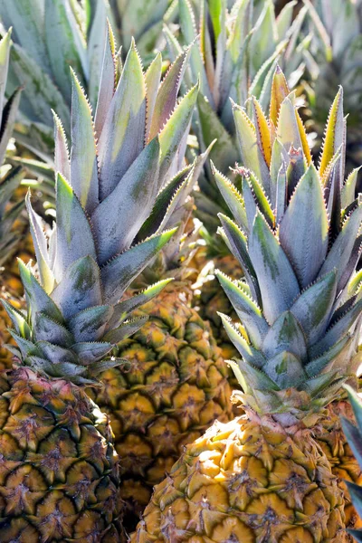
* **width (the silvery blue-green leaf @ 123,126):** 26 mm
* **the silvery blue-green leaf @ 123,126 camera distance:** 631 mm
